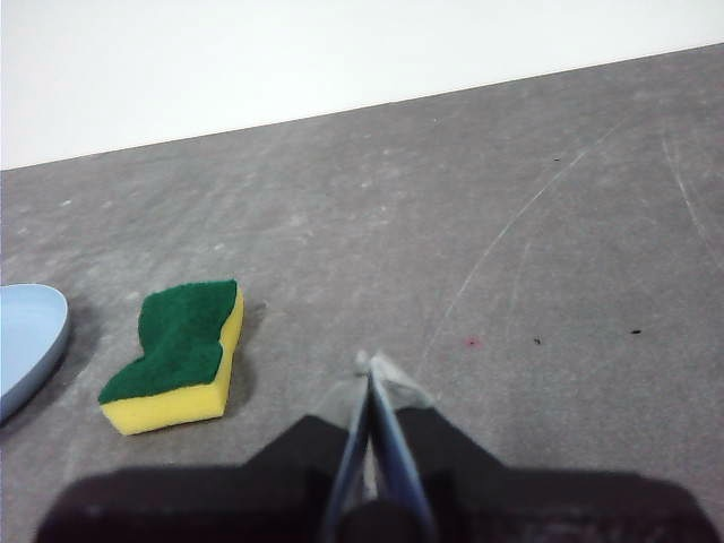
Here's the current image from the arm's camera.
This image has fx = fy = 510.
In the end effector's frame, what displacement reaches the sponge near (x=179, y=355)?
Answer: 11.2 centimeters to the left / 8.3 centimeters down / 14.6 centimeters forward.
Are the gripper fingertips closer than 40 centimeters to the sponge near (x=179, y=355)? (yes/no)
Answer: Yes.
